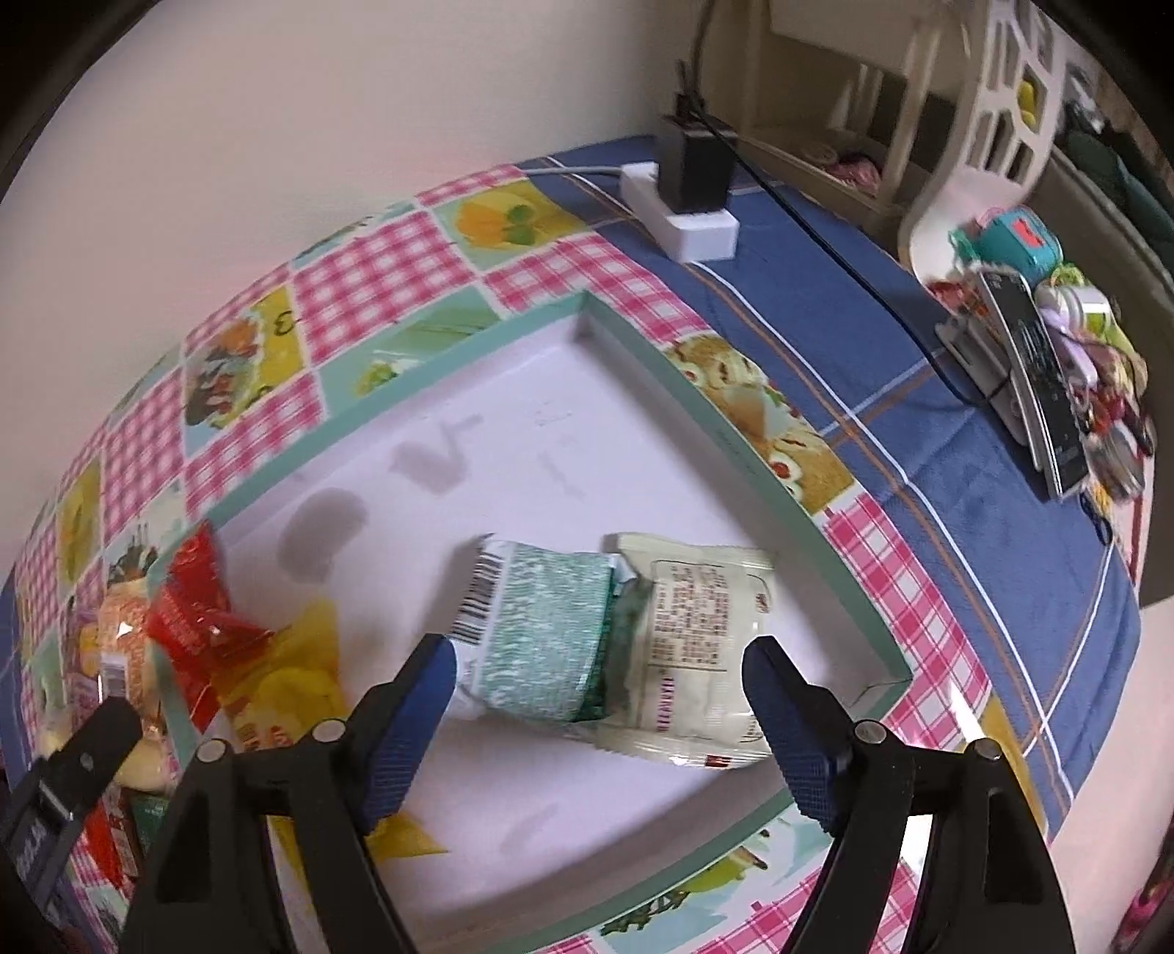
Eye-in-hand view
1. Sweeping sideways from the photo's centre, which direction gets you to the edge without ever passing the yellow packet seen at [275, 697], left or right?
right
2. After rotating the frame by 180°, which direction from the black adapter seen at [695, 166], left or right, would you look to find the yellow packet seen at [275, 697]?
right
